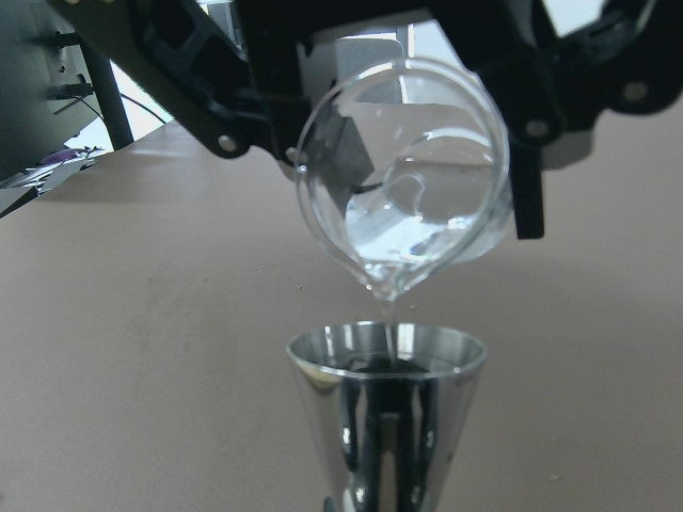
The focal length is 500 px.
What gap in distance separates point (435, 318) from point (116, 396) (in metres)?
0.24

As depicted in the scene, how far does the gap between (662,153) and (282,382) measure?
0.63m

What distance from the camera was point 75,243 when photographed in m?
0.57

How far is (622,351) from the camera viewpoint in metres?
0.34

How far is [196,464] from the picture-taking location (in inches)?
11.31

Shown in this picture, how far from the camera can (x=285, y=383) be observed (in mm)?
341

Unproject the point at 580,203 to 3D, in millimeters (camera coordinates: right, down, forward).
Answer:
(267, -63, 557)

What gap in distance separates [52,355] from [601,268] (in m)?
0.46

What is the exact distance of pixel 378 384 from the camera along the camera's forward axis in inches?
3.92

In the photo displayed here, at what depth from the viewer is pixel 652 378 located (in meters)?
0.32

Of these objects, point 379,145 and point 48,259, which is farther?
point 48,259

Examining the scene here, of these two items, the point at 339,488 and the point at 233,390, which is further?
the point at 233,390

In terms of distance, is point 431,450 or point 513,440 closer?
point 431,450

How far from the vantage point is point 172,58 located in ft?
0.41

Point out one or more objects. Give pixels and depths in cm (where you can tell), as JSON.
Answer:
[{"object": "clear glass beaker", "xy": [400, 176]}, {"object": "shiny metal cone cup", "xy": [386, 411], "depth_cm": 10.2}]

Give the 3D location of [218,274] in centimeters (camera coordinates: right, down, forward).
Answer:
(-12.0, 1.5, 48.0)

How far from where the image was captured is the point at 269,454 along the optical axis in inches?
11.39

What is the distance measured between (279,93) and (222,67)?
0.03m
